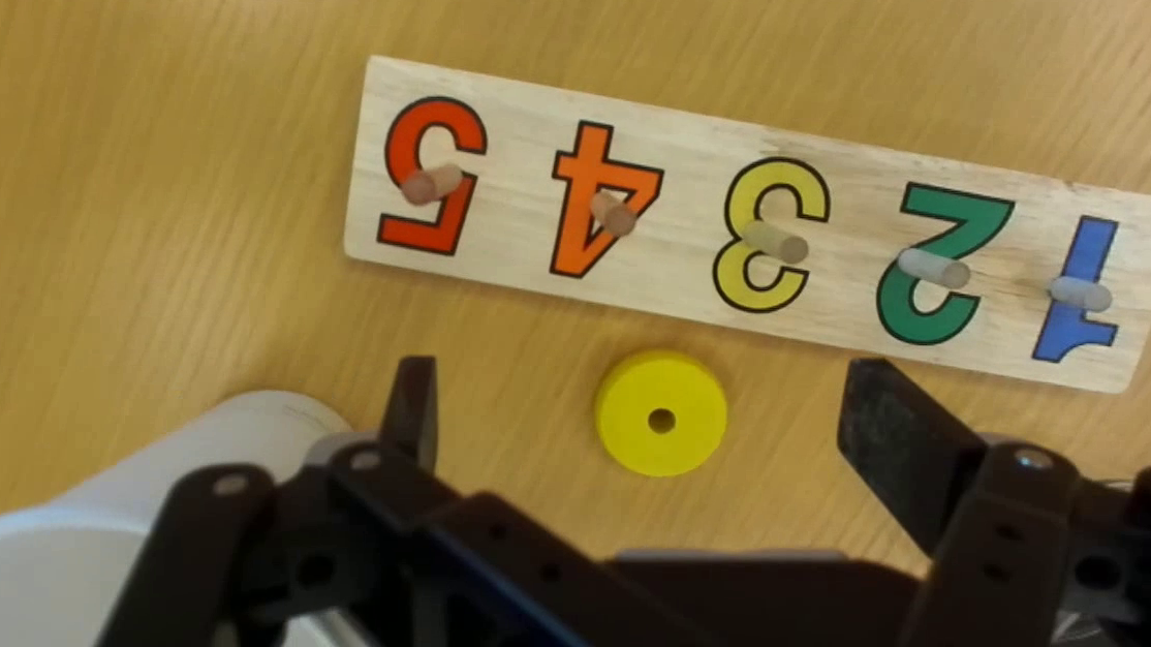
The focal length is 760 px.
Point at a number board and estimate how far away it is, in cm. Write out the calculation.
Location: (691, 217)
Edge pixels: (736, 328), (772, 130)
Apparent size = √((772 - 736)² + (328 - 130)²) = 201 px
Actual size ≈ 5.3 cm
Depth = focal length · actual size / apparent size = 760 · 5.3 / 201 = 20.0 cm
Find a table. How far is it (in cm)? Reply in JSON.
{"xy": [94, 162], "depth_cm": 21.5}
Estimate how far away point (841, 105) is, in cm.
20.4
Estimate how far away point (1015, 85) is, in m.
0.20
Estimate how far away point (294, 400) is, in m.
0.22
